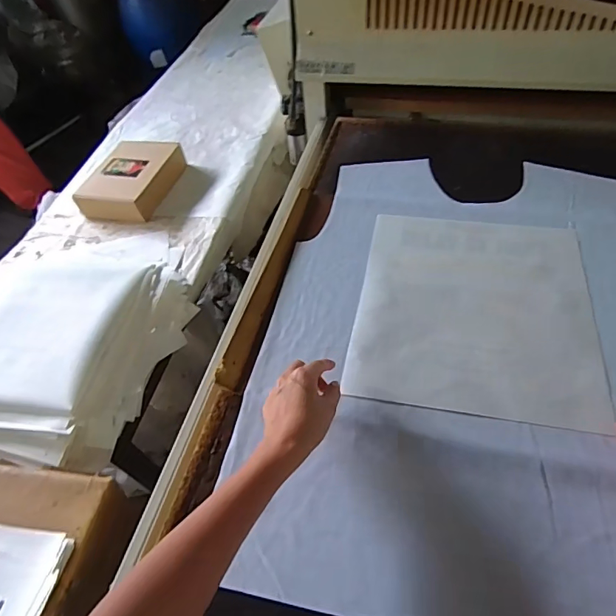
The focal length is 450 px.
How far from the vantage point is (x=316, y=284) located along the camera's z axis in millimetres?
684

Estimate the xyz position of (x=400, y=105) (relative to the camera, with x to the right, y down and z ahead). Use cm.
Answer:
(21.3, -46.7, 103.9)

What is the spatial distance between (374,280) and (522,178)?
373 millimetres

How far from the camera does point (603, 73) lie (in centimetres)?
85.9

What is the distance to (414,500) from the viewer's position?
0.490 m

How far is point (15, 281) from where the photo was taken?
99.9cm

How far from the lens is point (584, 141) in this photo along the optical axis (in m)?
0.849

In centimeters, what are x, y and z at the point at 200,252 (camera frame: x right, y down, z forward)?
(-25.7, -13.2, 108.2)

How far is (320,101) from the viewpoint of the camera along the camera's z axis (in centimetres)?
103.2

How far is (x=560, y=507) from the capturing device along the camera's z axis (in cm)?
46.4

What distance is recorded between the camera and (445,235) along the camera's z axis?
0.741 metres

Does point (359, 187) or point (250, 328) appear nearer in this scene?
point (250, 328)

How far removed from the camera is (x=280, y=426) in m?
0.443

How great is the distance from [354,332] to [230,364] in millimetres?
171

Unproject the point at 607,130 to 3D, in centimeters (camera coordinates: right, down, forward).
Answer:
(58.2, -34.5, 87.8)

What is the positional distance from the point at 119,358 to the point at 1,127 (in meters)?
2.068

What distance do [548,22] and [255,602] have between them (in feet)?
3.289

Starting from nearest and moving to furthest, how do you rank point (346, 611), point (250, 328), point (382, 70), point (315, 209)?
point (346, 611) → point (250, 328) → point (315, 209) → point (382, 70)

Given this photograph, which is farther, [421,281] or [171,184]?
[171,184]

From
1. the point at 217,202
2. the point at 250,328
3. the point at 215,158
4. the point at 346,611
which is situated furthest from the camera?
the point at 215,158

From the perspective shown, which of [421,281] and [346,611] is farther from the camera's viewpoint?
[421,281]

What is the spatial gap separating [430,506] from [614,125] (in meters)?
0.848

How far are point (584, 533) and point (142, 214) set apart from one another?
1.129 metres
